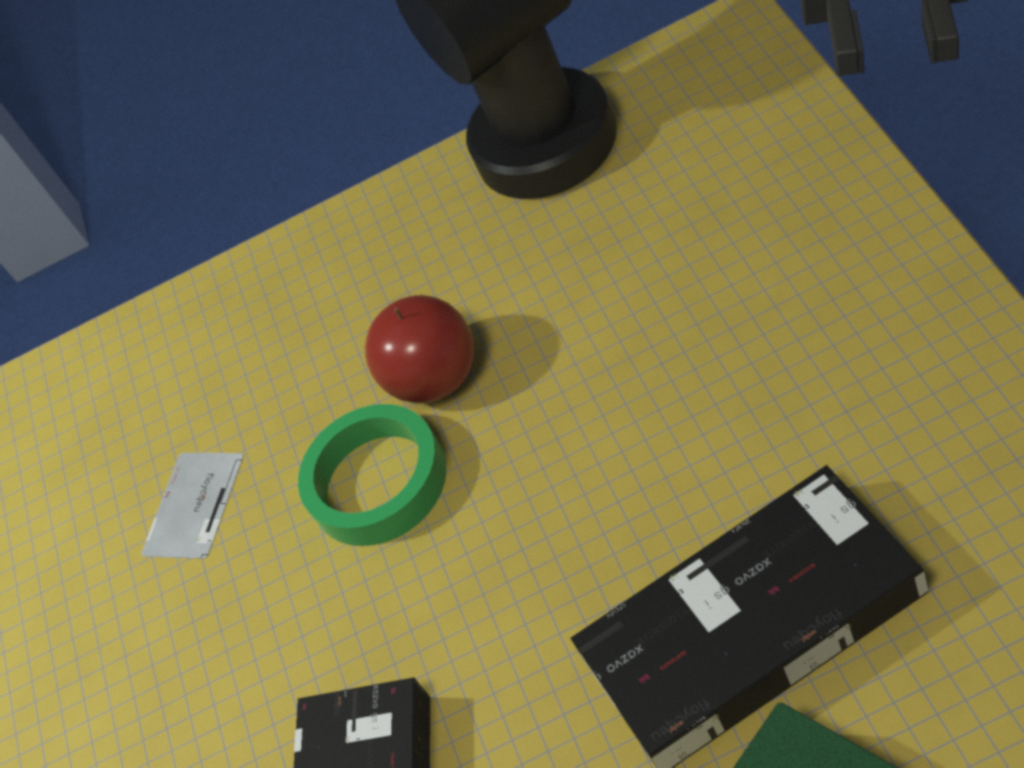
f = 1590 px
Prompt: Give the depth of the spot at (375, 353) relative to the camera. Answer in a sentence.
Response: Relative to the camera, the spot at (375, 353) sits at a depth of 42 inches.

Prompt: What's the distance to the box at pixel (749, 617) from the camera position? Answer in a sentence.
Response: The distance between the lens and the box at pixel (749, 617) is 35 inches.

Prompt: How far away does the spot at (116, 439) sit from the point where this was shot? Answer in a sentence.
Response: The camera sees the spot at (116, 439) at a depth of 47 inches.

Prompt: Distance of the card at pixel (192, 505) from the lens? Answer in a sentence.
Response: In camera coordinates, the card at pixel (192, 505) has a depth of 44 inches.

Prompt: Check whether the distance from the camera to the spot at (794, 527) exceeds 60 inches.
Response: no

